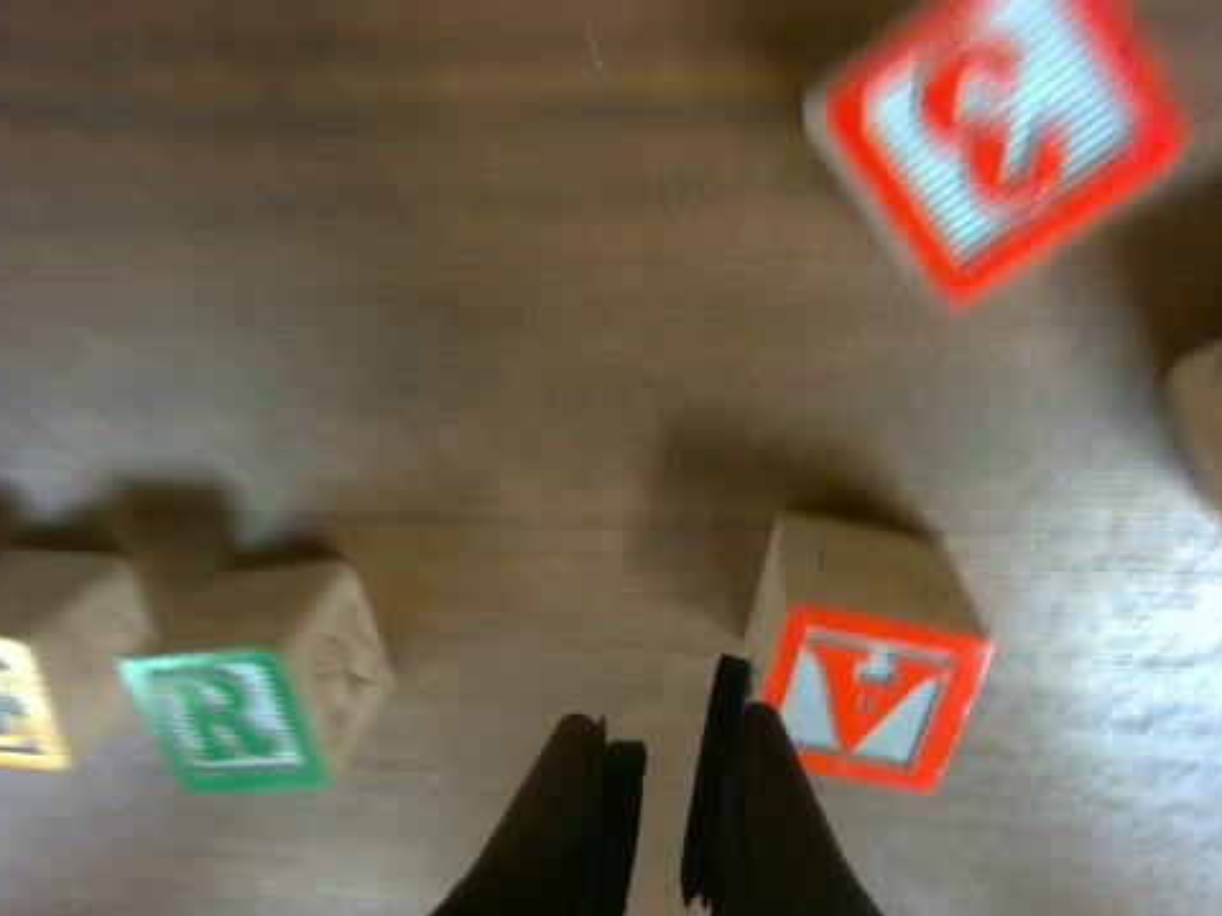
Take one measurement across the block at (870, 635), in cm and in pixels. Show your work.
Actual span ≈ 4.1 cm
Opposite edges: (836, 775), (896, 535)
Span in the image = √((896 − 836)² + (775 − 535)²) = 247 px
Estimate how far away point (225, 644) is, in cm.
14.0
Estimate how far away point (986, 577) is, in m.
0.147
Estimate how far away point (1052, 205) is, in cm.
9.4
